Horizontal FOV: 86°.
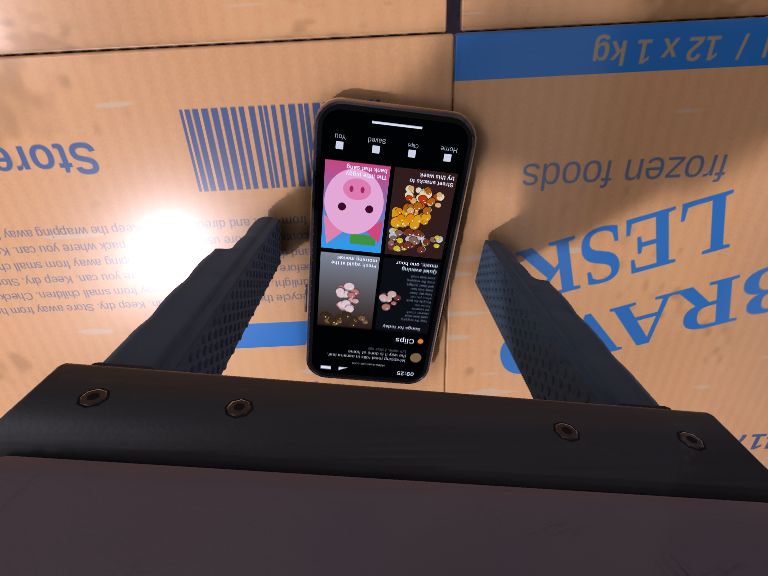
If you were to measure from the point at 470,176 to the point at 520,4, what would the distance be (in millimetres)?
71

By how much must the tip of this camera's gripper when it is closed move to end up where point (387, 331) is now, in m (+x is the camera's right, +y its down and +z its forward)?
(0.003, 0.042, 0.016)

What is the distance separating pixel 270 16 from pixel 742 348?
0.311 metres

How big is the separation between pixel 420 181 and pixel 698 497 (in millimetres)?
150

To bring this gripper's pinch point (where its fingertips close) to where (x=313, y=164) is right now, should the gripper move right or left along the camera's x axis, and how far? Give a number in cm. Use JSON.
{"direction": "left", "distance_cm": 3.0}

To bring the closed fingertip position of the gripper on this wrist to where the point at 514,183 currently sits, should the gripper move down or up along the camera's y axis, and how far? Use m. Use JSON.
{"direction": "up", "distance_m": 0.032}

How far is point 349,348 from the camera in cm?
22.8

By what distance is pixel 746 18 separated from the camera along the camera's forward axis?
0.558 feet

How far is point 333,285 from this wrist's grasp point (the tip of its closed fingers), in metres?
0.030

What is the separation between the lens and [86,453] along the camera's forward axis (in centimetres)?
6.0

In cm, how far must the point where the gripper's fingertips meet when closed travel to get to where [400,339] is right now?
5.1

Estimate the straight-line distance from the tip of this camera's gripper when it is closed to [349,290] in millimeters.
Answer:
26

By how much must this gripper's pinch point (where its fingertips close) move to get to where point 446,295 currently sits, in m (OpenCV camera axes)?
(0.036, 0.023, 0.019)

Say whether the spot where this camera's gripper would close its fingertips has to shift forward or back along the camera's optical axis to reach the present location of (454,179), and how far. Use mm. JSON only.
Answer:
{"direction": "back", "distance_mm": 21}

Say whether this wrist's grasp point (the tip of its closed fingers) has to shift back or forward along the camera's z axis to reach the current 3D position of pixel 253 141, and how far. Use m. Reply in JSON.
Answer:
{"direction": "back", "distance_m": 0.020}

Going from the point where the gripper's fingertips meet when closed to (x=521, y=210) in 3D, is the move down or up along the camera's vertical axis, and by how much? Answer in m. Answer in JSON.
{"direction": "up", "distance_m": 0.020}

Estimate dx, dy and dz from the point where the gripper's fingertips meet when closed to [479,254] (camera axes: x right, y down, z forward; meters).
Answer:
(0.051, 0.001, 0.008)

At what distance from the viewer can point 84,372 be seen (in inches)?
2.91

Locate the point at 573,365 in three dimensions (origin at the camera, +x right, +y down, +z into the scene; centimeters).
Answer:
(5.3, 2.2, 11.4)

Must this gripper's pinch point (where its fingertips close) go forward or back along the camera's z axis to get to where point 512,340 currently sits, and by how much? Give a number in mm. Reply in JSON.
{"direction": "back", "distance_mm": 50}
